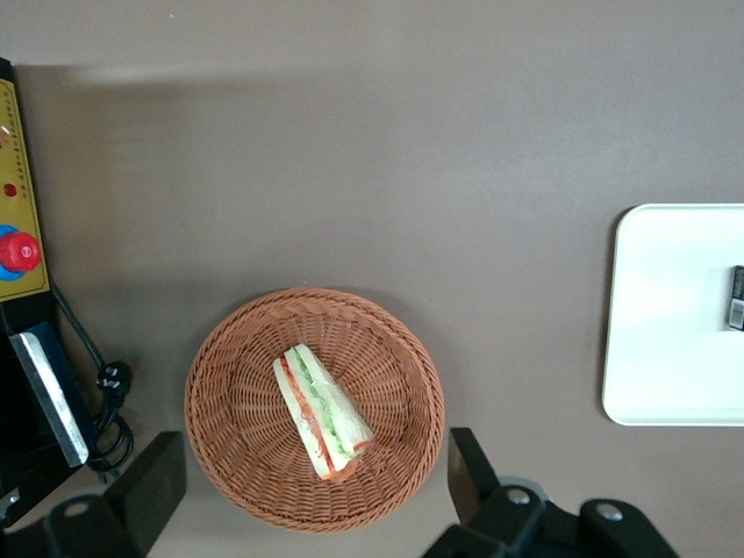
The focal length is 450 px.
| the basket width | 0.29m |
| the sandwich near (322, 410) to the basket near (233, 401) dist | 0.14m |
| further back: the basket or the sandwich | The basket |
